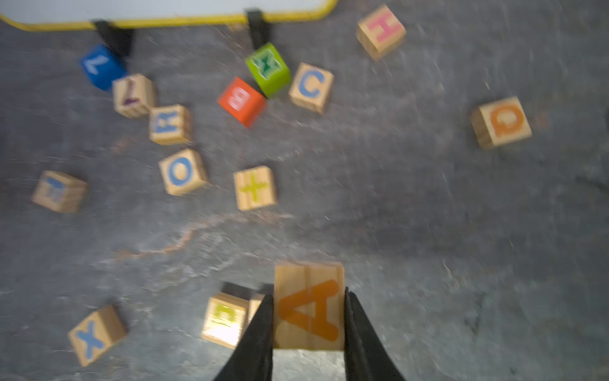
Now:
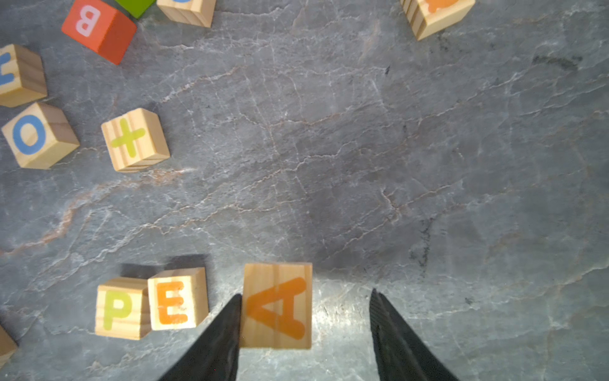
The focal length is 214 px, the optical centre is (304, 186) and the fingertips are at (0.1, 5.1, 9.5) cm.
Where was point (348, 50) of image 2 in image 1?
[425, 146]
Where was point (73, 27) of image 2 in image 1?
[226, 100]
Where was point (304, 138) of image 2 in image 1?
[384, 208]
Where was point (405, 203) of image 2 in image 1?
[463, 276]
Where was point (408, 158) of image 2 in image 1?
[468, 239]
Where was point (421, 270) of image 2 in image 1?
[473, 336]
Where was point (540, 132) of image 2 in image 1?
[580, 238]
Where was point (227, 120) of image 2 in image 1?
[324, 183]
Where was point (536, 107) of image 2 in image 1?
[577, 217]
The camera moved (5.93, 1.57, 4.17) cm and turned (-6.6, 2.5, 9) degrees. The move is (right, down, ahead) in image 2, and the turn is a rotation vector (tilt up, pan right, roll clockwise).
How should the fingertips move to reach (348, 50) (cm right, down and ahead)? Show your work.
Match in image 1: (425, 146)
Lens distortion: small
Corrected for the turn = (425, 146) rotated by (6.6, -2.5, -9) degrees = (407, 103)
Shift in x = 407 − 348 = 59 px
Pixels from centre = 407 − 304 = 103 px
Depth = (focal length × move right − pixels from centre × move ahead) / shift = (214 × 5.93 − 103 × 4.17) / 59 = (1269.02 − 429.51) / 59 = 839.51 / 59 = 14.2 cm
Right of the camera ≈ 2.9 cm
Down from the camera ≈ -8.4 cm
From the fingertips = (right, down, depth) − fingertips = (2.9, -8.4, 14.2) − (0.1, 5.1, 9.5) = (2.8, -13.5, 4.7) cm
Between the fingers? no
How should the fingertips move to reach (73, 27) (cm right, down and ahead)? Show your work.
Match in image 1: (226, 100)
Lens distortion: small
Corrected for the turn = (226, 100) rotated by (6.6, -2.5, -9) degrees = (195, 83)
Shift in x = 195 − 73 = 122 px
Pixels from centre = 195 − 304 = -109 px
Depth = (focal length × move right − pixels from centre × move ahead) / shift = (214 × 5.93 − (-109) × 4.17) / 122 = (1269.02 − (-454.53)) / 122 = 1723.55 / 122 = 14.1 cm
Right of the camera ≈ -15.4 cm
Down from the camera ≈ -9.8 cm
From the fingertips = (right, down, depth) − fingertips = (-15.4, -9.8, 14.1) − (0.1, 5.1, 9.5) = (-15.5, -14.9, 4.6) cm
Between the fingers? no
